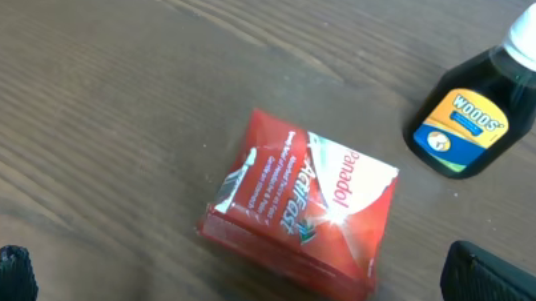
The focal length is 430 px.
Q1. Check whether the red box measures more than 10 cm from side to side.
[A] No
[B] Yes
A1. [A] No

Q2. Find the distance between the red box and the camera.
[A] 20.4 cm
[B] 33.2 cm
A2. [A] 20.4 cm

